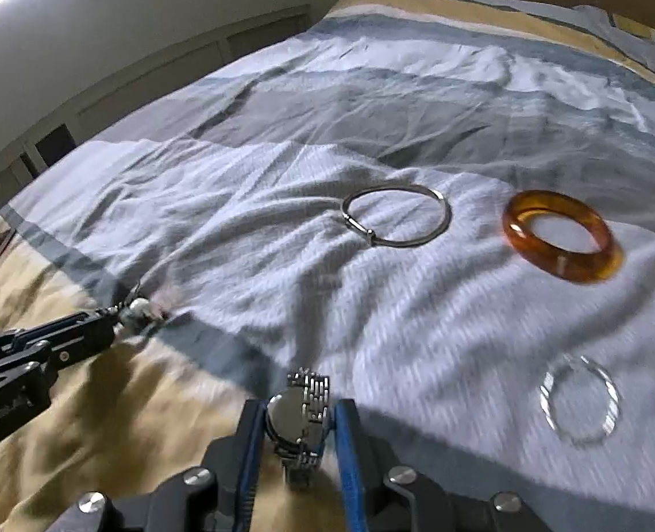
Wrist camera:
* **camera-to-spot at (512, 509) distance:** 5.7 cm
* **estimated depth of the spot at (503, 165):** 23.9 cm
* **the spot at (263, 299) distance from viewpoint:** 18.0 cm
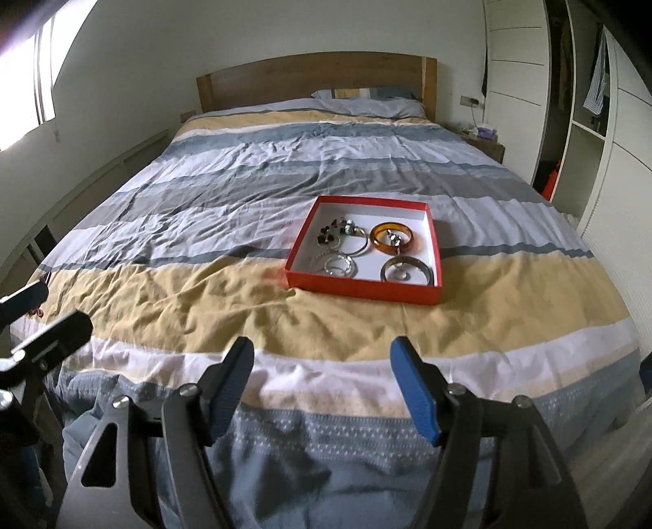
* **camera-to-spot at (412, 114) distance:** 128.5 cm
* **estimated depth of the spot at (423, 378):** 8.2 cm
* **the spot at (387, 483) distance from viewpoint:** 16.0 cm
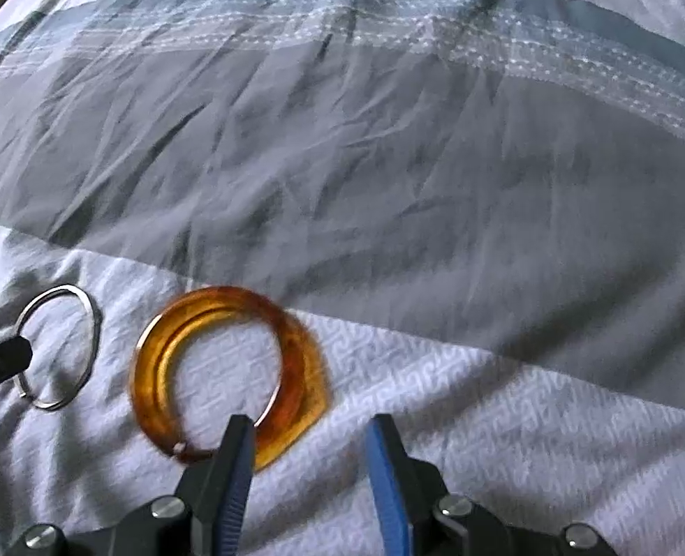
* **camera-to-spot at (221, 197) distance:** 19.5 cm
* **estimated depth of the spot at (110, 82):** 25.3 cm
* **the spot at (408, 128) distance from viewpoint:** 19.2 cm
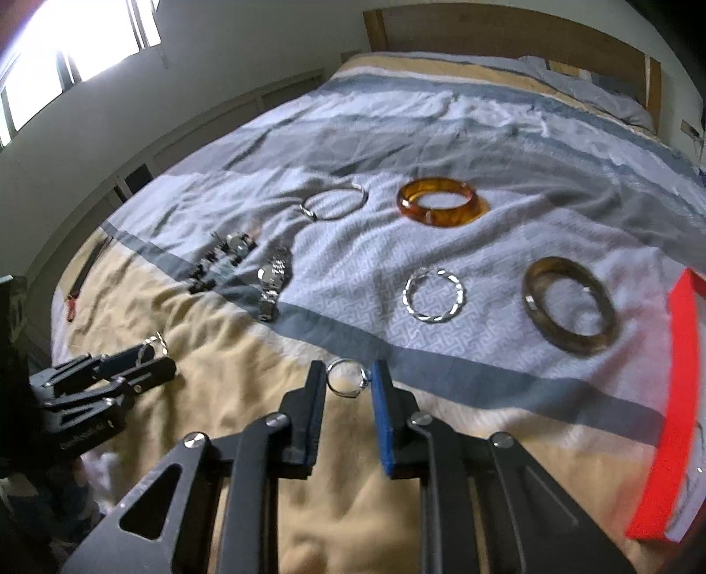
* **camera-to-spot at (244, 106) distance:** 117.1 cm
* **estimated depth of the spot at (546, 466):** 8.4 cm
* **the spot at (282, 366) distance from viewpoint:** 15.4 cm
